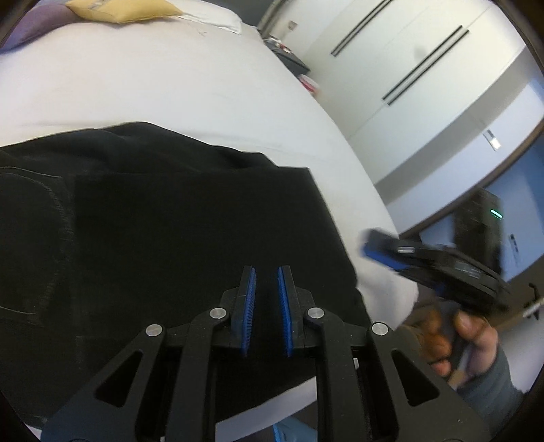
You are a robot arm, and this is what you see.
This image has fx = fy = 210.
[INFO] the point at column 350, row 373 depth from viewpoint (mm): 46
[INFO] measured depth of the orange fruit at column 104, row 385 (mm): Not visible.
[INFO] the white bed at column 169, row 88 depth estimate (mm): 277
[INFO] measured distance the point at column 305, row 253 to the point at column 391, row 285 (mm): 237
